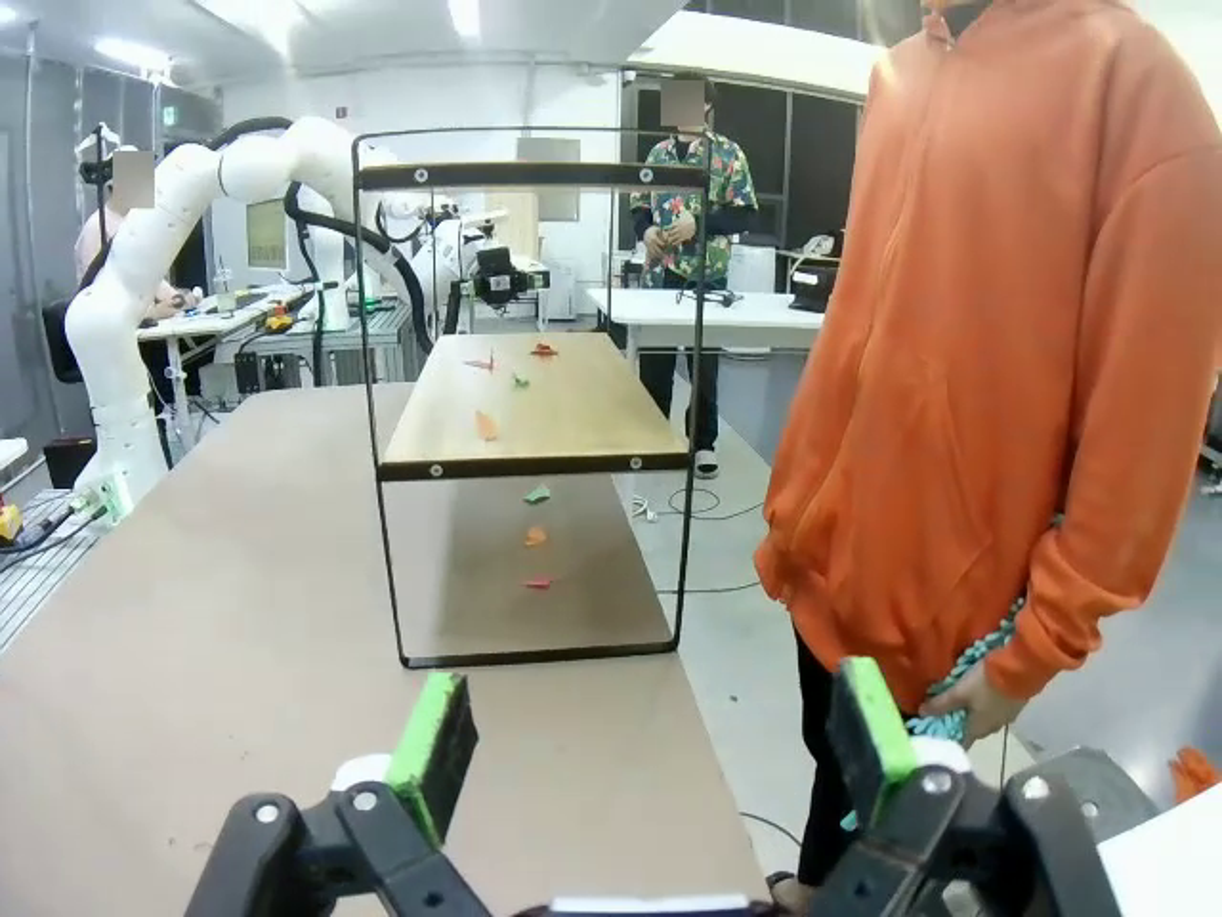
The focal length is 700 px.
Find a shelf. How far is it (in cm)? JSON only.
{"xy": [547, 421], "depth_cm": 48.5}
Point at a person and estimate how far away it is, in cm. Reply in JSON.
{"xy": [1032, 344], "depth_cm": 44.6}
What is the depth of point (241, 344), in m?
2.421
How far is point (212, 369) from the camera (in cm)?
255.8
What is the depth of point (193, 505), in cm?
79.0
